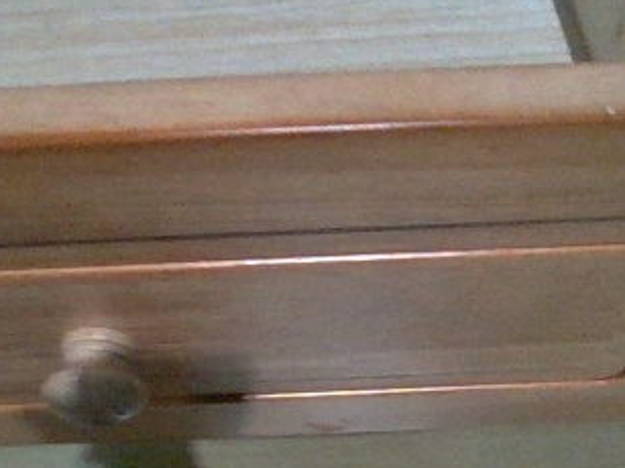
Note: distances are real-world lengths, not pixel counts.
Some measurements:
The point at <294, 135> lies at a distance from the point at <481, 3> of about 20.0 cm.
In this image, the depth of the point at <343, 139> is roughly 12.3 cm.
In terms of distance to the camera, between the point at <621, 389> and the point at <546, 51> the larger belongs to the point at <546, 51>.
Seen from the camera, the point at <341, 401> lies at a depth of 21.6 cm.
